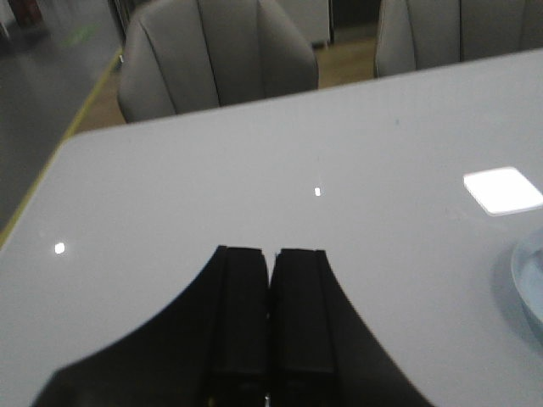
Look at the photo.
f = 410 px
Compute the norm of the vector from the surface at x=313, y=221 to the surface at x=50, y=282. In millimetres, please. Roughly is fine. 327 mm
Depth reading at the surface at x=126, y=248 (millimetres)? Roughly is fine. 536 mm
Distance from camera: which is greater, the surface at x=400, y=84 or the surface at x=50, y=282? The surface at x=400, y=84
